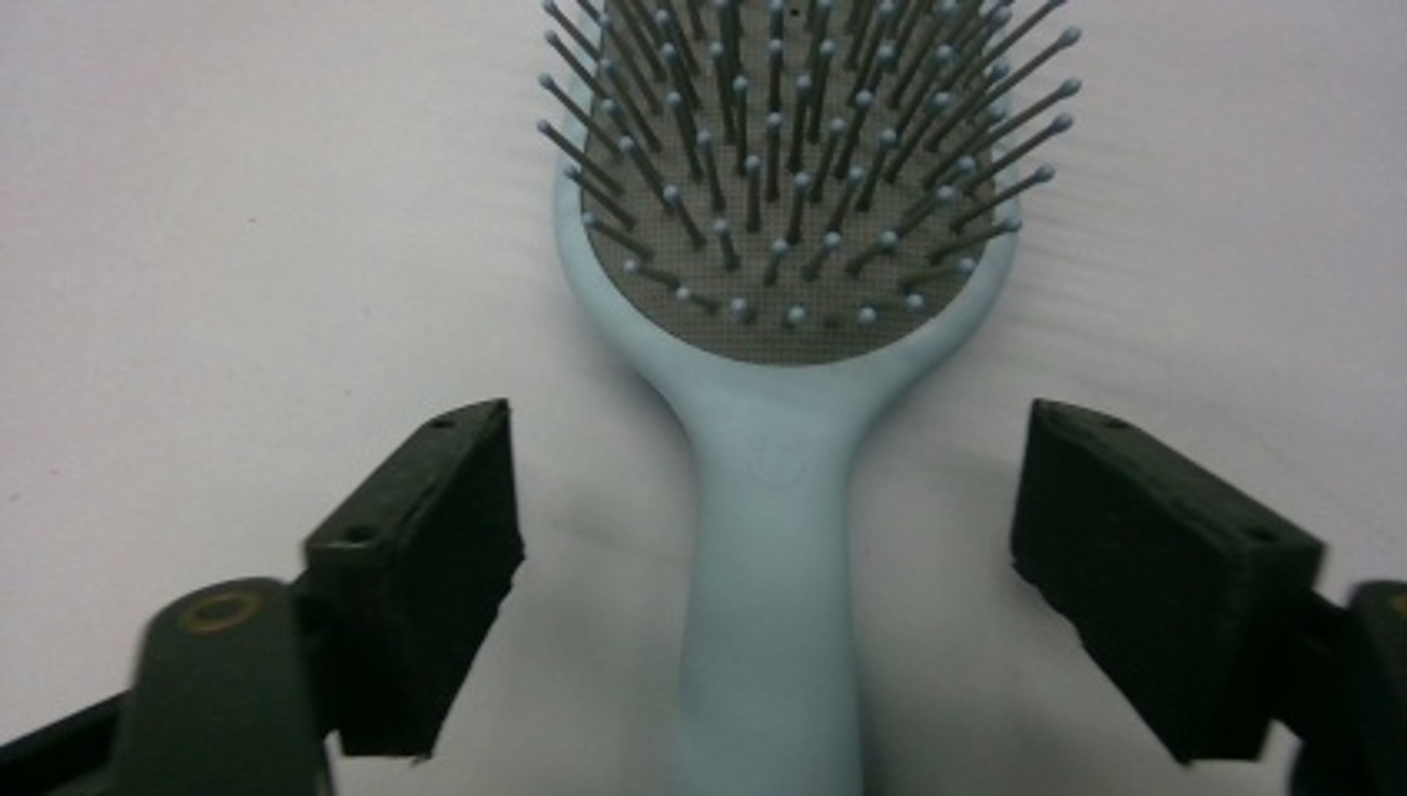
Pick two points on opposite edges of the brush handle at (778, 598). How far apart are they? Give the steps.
True span ≈ 2.1 cm
Endpoints: (691, 598), (847, 598)
Span in the image = 847 - 691 = 156 px
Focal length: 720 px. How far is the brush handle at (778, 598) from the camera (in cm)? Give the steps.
Depth = focal length · true span / span in the image = 720 · 2.1 / 156 = 9.7 cm
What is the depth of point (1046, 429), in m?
0.083
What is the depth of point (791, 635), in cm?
9.5
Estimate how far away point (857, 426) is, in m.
0.104
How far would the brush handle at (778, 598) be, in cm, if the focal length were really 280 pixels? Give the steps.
Depth = focal length · true span / span in the image = 280 · 2.1 / 156 = 3.8 cm
